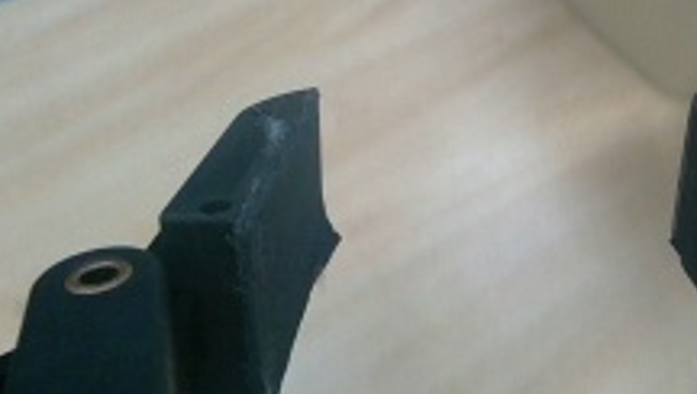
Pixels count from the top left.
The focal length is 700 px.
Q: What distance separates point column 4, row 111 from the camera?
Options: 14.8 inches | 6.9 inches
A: 14.8 inches
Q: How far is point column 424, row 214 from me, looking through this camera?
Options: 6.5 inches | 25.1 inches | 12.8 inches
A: 12.8 inches
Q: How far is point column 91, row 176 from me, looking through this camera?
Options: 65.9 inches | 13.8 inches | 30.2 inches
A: 13.8 inches
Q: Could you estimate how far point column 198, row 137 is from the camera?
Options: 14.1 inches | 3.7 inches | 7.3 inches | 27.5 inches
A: 14.1 inches
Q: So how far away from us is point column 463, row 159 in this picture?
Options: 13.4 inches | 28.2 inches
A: 13.4 inches
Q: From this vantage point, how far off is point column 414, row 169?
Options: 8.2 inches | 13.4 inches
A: 13.4 inches
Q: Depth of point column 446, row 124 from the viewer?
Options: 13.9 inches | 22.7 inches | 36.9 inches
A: 13.9 inches
